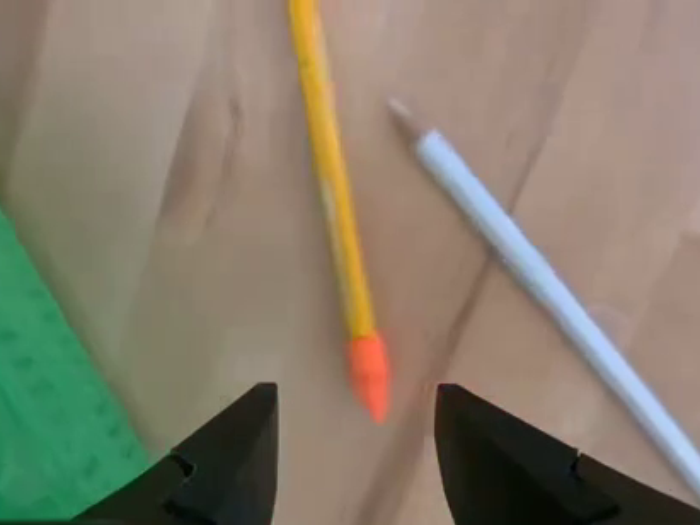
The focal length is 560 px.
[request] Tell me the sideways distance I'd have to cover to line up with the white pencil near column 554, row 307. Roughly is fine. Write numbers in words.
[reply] Six centimetres to the right.
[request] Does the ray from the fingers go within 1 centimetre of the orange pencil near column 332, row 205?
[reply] No.
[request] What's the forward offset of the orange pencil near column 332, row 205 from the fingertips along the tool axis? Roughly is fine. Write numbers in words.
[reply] Five centimetres.
